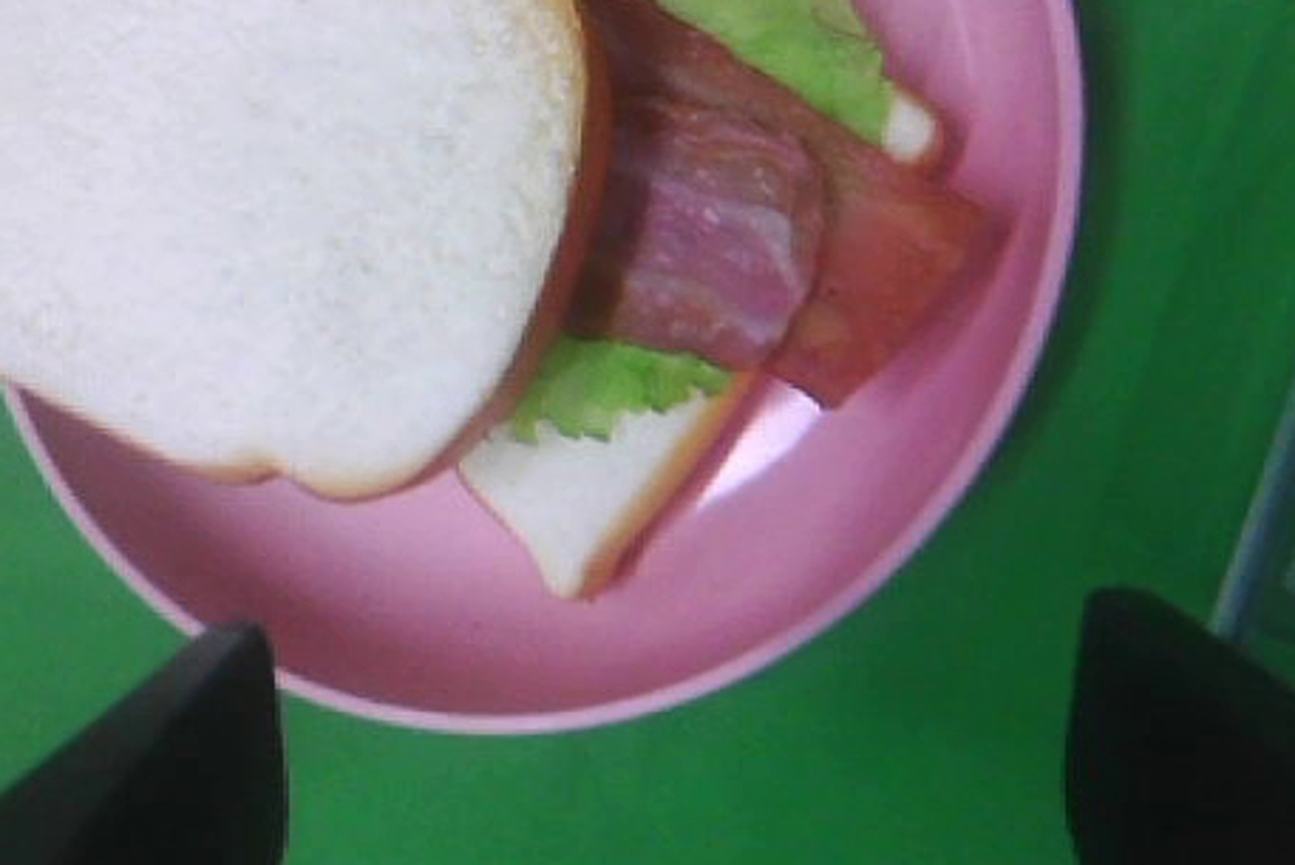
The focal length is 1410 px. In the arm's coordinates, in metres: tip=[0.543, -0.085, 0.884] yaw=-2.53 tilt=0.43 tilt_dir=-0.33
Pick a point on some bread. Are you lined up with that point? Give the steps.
Bread: pixel (228, 174)
Where the gripper would land: (829, 507)
Offset right in the picture ~ -0.096 m
Offset up in the picture ~ 0.056 m
Picture right, in the arm's axes = (cos(yaw), sin(yaw)) = (cos(-2.53), sin(-2.53)) = (-0.819, -0.574)
Picture up, in the arm's axes = (-sin(yaw), cos(yaw)) = (0.574, -0.819)
Move = offset right * picture right + offset up * picture up = -0.096 * (-0.819, -0.574) + 0.056 * (0.574, -0.819) = (0.111, 0.009) m
New position = tip + move = (0.543, -0.085) + (0.111, 0.009) = (0.654, -0.076) m
Distance to move = sqrt(0.111**2 + 0.009**2) = 0.111 m
Lined up (within 0.02 m)? 0.111 >= 0.02, so no
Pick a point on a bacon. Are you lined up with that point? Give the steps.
Bacon: pixel (899, 231)
Where the gripper would land: (829, 507)
Offset right in the picture ~ 0.012 m
Offset up in the picture ~ 0.047 m
Picture right, in the arm's axes = (cos(yaw), sin(yaw)) = (cos(-2.53), sin(-2.53)) = (-0.819, -0.574)
Picture up, in the arm's axes = (-sin(yaw), cos(yaw)) = (0.574, -0.819)
Move = offset right * picture right + offset up * picture up = 0.012 * (-0.819, -0.574) + 0.047 * (0.574, -0.819) = (0.017, -0.045) m
New position = tip + move = (0.543, -0.085) + (0.017, -0.045) = (0.560, -0.130) m
Distance to move = sqrt(0.017**2 + (-0.045)**2) = 0.048 m
Lined up (within 0.02 m)? 0.048 >= 0.02, so no
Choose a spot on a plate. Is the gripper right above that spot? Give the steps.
Plate: pixel (403, 608)
Where the gripper would land: (829, 507)
Offset right in the picture ~ -0.081 m
Offset up in the picture ~ -0.023 m
Picture right, in the arm's axes = (cos(yaw), sin(yaw)) = (cos(-2.53), sin(-2.53)) = (-0.819, -0.574)
Picture up, in the arm's axes = (-sin(yaw), cos(yaw)) = (0.574, -0.819)
Move = offset right * picture right + offset up * picture up = -0.081 * (-0.819, -0.574) + (-0.023) * (0.574, -0.819) = (0.053, 0.065) m
New position = tip + move = (0.543, -0.085) + (0.053, 0.065) = (0.596, -0.020) m
Distance to move = sqrt(0.053**2 + 0.065**2) = 0.084 m
Lined up (within 0.02 m)? 0.084 >= 0.02, so no
